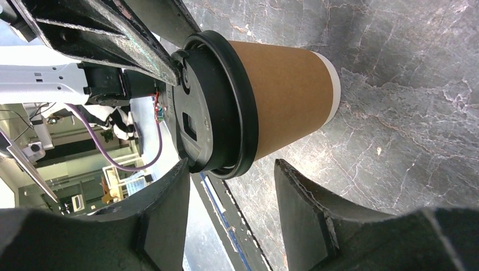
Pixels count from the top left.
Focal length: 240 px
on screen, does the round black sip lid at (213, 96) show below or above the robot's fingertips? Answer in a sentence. The round black sip lid at (213, 96) appears above the robot's fingertips in the photo.
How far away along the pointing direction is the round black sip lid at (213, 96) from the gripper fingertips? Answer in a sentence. The approach depth from the fingertips to the round black sip lid at (213, 96) is about 0.006 meters.
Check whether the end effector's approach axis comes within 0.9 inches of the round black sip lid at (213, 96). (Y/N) N.
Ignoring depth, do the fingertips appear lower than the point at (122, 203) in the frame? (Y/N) N.
